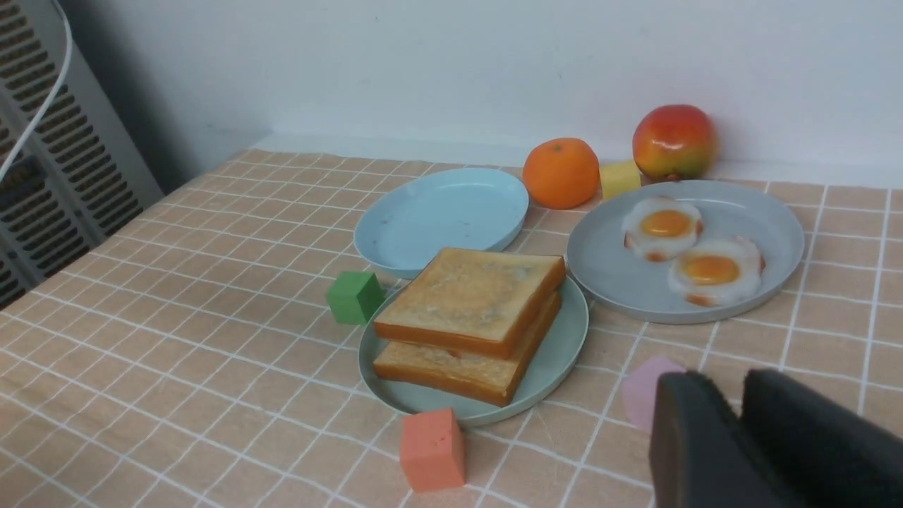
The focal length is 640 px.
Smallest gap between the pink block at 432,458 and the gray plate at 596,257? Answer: 6.1 inches.
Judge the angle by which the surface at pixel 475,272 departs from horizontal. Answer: 3 degrees.
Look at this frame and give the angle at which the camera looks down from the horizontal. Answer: 34 degrees.
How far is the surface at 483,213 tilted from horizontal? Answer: 2 degrees.
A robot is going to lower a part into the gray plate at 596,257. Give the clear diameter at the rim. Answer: 6.9 inches.
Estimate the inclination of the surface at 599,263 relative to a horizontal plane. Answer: 8 degrees.
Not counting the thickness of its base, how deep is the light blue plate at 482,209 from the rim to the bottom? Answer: 0.6 inches.
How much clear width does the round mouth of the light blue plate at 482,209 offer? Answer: 6.7 inches.
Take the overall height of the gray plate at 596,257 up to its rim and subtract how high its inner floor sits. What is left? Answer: 0.6 inches.
